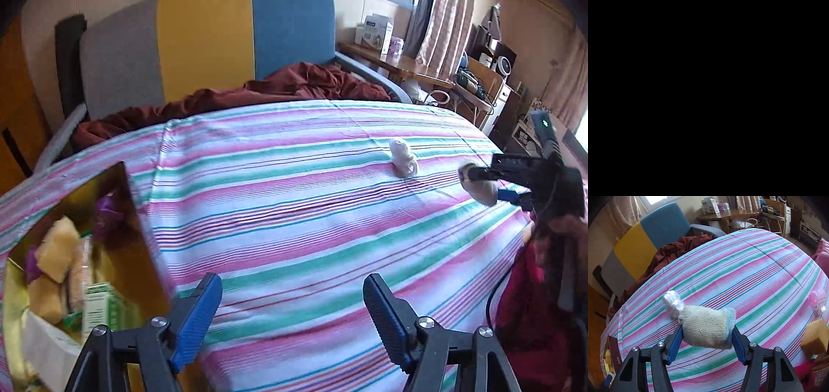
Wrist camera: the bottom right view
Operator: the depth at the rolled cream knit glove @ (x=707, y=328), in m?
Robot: 0.103 m.
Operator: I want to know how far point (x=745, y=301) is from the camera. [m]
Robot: 0.183 m.
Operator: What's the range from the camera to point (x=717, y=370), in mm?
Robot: 133 mm.
